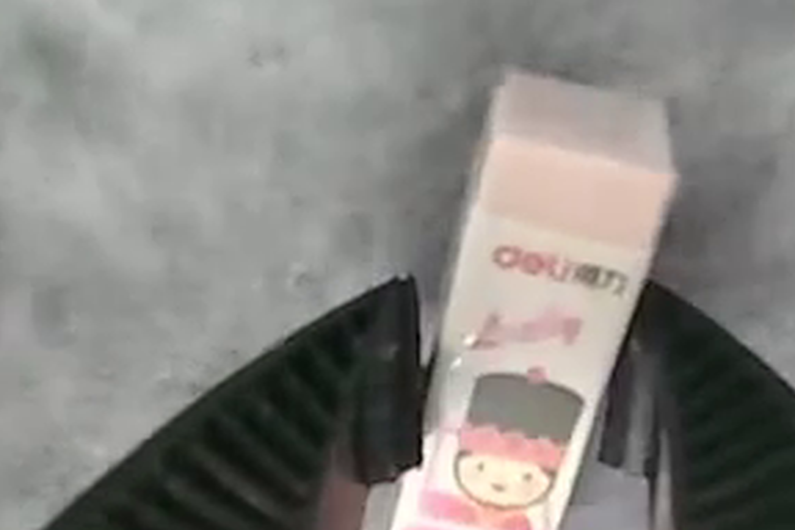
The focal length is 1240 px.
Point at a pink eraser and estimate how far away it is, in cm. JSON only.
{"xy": [575, 178], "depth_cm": 10.0}
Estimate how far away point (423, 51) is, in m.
0.114
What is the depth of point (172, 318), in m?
0.128
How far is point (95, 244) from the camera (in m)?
0.124
